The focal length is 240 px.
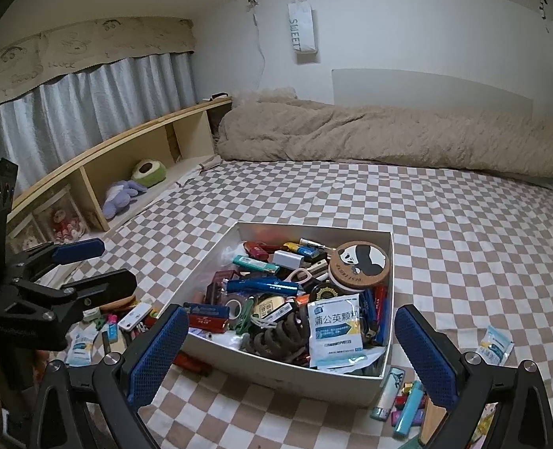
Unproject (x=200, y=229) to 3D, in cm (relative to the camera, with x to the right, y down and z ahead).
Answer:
(-22.1, 1.2, 68.9)

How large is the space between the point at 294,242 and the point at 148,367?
401 millimetres

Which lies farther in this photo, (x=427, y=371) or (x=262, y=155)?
(x=262, y=155)

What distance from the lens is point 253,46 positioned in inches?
43.33

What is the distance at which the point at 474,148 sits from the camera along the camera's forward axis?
67.1 centimetres

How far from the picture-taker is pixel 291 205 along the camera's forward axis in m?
0.732

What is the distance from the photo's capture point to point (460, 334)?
280 mm

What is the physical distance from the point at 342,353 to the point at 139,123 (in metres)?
1.295

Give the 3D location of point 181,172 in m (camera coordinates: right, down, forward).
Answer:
(-0.438, -0.239, 1.042)

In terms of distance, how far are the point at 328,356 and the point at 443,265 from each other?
35.1 centimetres

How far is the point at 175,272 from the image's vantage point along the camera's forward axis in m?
0.540

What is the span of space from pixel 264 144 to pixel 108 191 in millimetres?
702

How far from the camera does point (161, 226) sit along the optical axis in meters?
0.716

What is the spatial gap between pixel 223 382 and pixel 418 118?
1113mm

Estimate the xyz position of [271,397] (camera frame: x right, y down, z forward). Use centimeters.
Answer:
(-1.0, 24.0, 27.7)

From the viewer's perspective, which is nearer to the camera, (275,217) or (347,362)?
(347,362)

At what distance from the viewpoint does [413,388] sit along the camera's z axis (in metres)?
0.225

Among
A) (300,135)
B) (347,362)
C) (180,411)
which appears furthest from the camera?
(300,135)

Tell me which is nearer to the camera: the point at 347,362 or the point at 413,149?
the point at 347,362

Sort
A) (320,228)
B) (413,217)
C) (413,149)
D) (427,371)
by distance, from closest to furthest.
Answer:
(427,371)
(320,228)
(413,217)
(413,149)

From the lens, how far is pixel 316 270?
0.390 meters

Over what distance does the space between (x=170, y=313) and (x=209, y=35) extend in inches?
64.26

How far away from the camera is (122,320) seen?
15.16 inches
